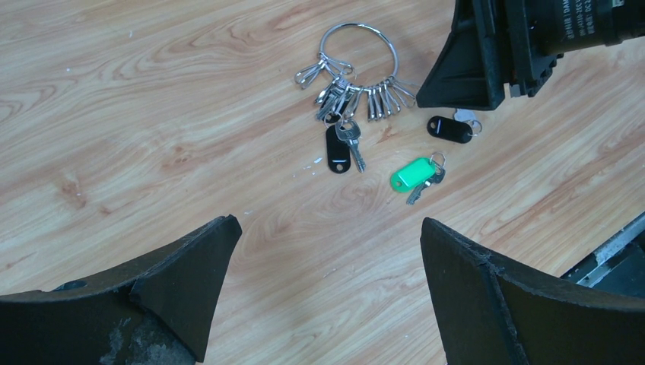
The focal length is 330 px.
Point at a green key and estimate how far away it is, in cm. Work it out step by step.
Position in the image: (411, 176)
Opposite edges: (392, 188), (434, 162)
Size in the image = √((434 − 392)² + (188 − 162)²) = 49 px
Actual size ≈ 4.9 cm
Depth = focal length × actual size / size in the image = 330 × 4.9 / 49 = 33.0 cm
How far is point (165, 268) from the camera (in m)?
0.09
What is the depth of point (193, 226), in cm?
27.9
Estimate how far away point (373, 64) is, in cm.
34.3
